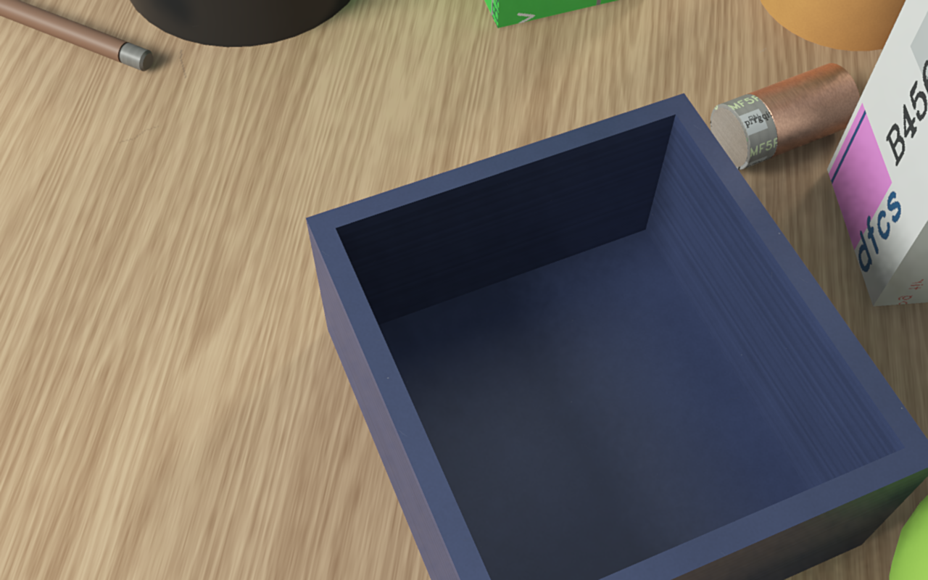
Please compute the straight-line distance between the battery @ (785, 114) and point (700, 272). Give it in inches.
3.1 inches.
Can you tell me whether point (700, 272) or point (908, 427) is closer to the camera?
Point (908, 427).
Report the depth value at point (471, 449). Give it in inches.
13.9 inches.
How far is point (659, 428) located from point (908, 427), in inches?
3.5 inches.
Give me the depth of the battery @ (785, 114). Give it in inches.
15.8 inches.
